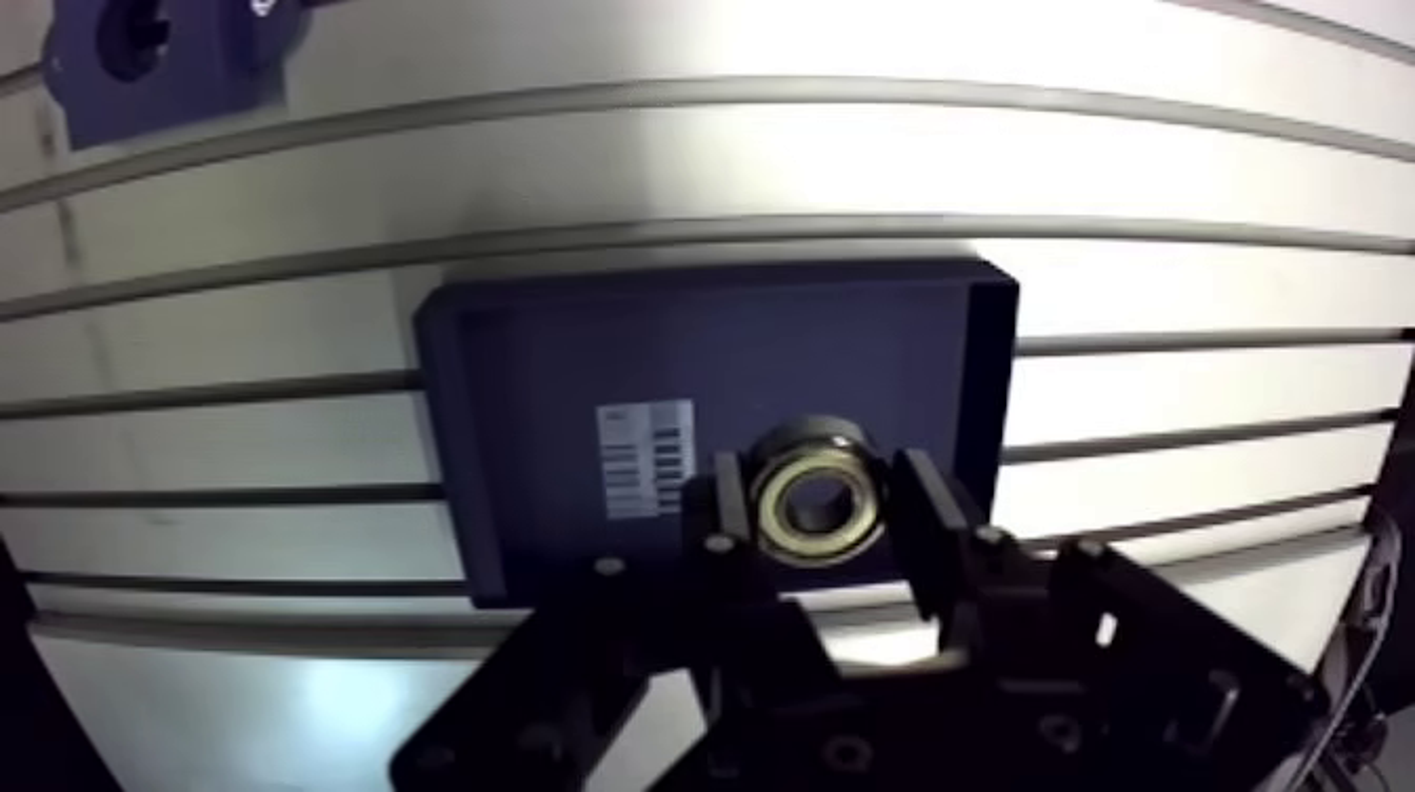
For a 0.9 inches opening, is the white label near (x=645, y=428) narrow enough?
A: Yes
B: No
B

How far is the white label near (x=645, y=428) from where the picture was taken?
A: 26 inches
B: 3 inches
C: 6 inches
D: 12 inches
D

